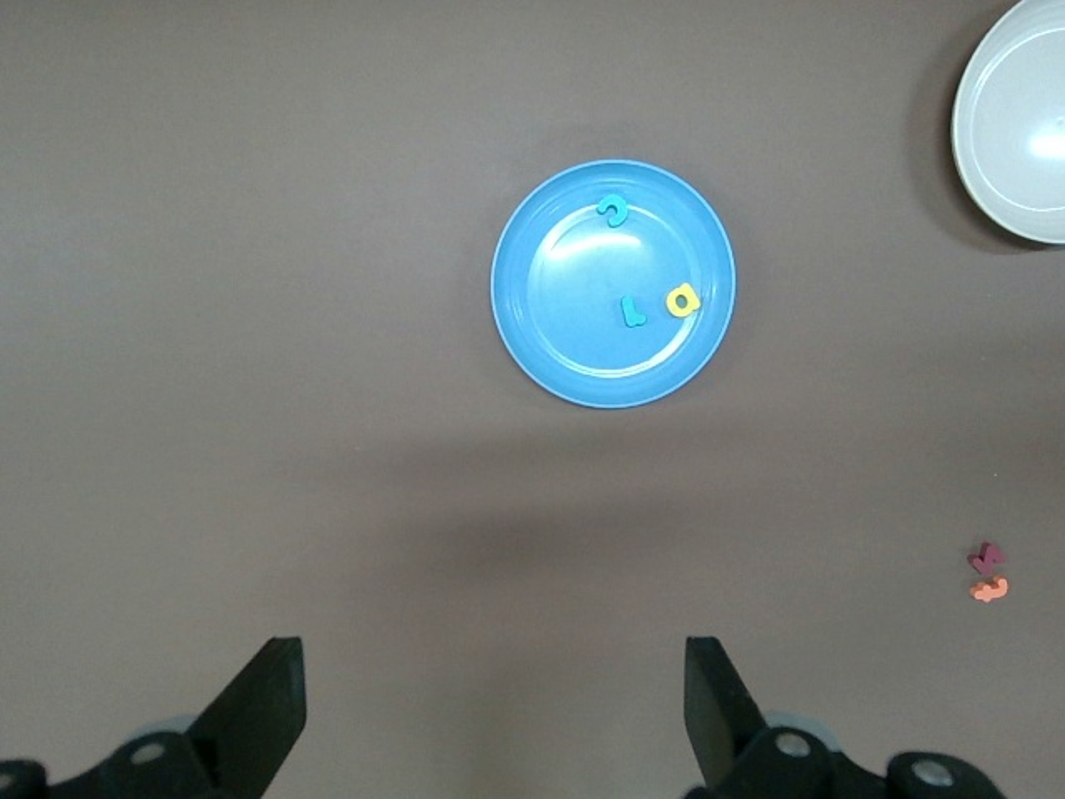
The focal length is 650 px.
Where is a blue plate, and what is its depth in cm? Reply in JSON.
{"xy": [611, 267], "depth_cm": 53.5}
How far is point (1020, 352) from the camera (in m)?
0.555
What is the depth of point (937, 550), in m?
0.584
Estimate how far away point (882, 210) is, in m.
0.534
